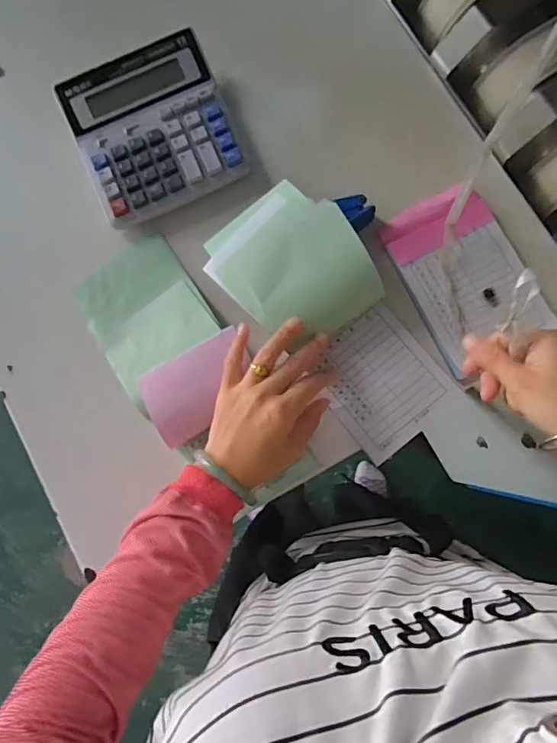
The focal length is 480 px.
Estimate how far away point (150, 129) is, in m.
0.481
